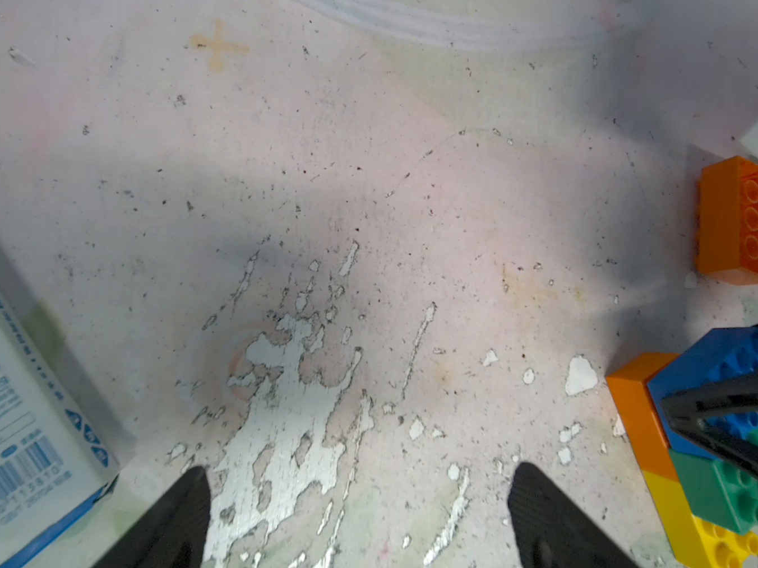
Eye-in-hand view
Sweeping your eyes across from the right edge, would the blue brick seen at <733, 352> be seen after or before the midpoint?
before
A stop to keep the blue brick seen at <733, 352> from being shoved away by the gripper should go on which side of the blue brick seen at <733, 352>, left or right, in the camera's view?
right
